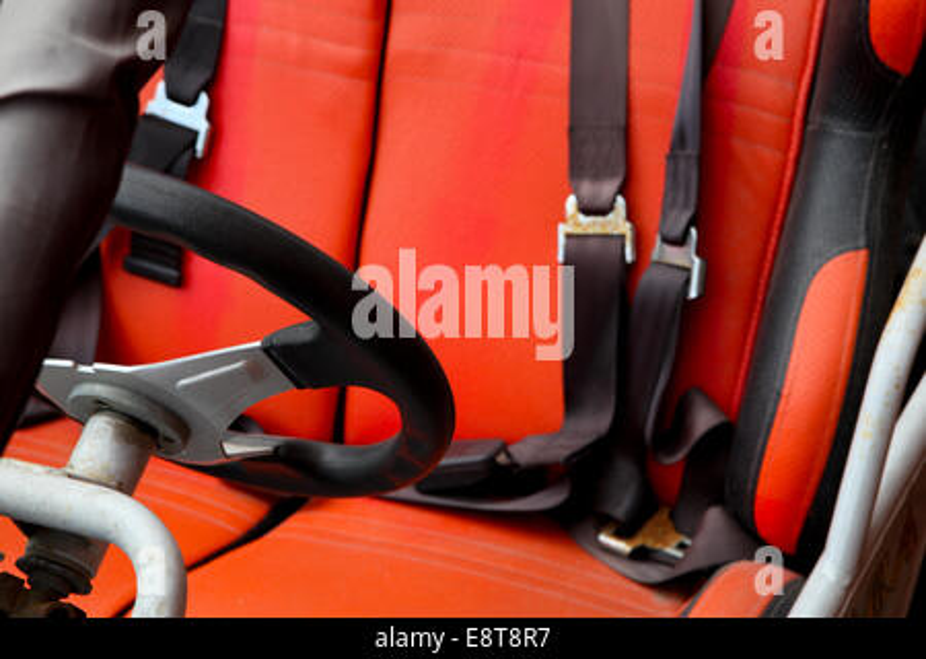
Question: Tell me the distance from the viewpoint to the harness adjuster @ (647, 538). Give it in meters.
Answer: 1.217 meters or so.

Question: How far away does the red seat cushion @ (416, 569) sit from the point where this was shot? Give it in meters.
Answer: The red seat cushion @ (416, 569) sits about 1.162 meters away.

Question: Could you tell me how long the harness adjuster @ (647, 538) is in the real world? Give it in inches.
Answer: Somewhere around 2.9 inches.

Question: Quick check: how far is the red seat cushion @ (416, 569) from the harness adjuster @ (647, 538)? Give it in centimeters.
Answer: 18.8 centimeters or so.

